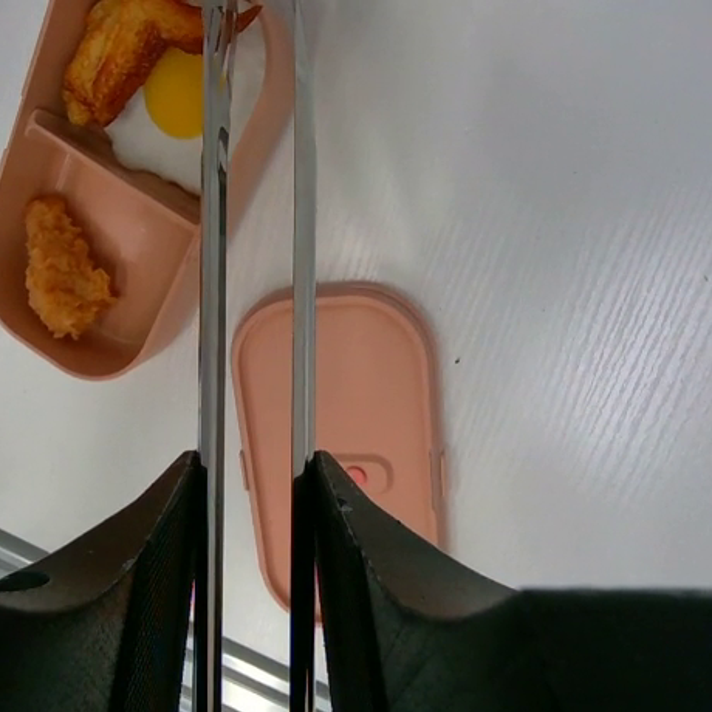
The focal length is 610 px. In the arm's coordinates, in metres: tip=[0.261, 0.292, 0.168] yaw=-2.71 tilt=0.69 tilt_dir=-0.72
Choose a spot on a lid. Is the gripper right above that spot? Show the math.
Lid: pixel (378, 395)
Where the gripper would land: (356, 347)
Error right in the picture ≈ 0.011 m
Error up in the picture ≈ -0.022 m
Picture right, in the arm's axes = (cos(yaw), sin(yaw)) = (cos(-2.71), sin(-2.71)) = (-0.908, -0.418)
Picture up, in the arm's axes = (-sin(yaw), cos(yaw)) = (0.418, -0.908)
Move = error right × picture right + error up × picture up = 0.011 × (-0.908, -0.418) + (-0.022) × (0.418, -0.908) = (-0.019, 0.015) m
Target = tip + move = (0.261, 0.292) + (-0.019, 0.015) = (0.242, 0.307) m
Distance to move = √((-0.019)² + 0.015²) = 0.024 m
Lined up (within 0.02 m)? 0.024 ≥ 0.02, so no
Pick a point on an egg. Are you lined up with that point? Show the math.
Egg: pixel (157, 130)
Where the gripper would land: (356, 347)
Error right in the picture ≈ -0.095 m
Error up in the picture ≈ 0.097 m
Picture right, in the arm's axes = (cos(yaw), sin(yaw)) = (cos(-2.71), sin(-2.71)) = (-0.908, -0.418)
Picture up, in the arm's axes = (-sin(yaw), cos(yaw)) = (0.418, -0.908)
Move = error right × picture right + error up × picture up = -0.095 × (-0.908, -0.418) + 0.097 × (0.418, -0.908) = (0.127, -0.048) m
Target = tip + move = (0.261, 0.292) + (0.127, -0.048) = (0.388, 0.244) m
Distance to move = √(0.127² + (-0.048)²) = 0.136 m
Lined up (within 0.02 m)? 0.136 ≥ 0.02, so no
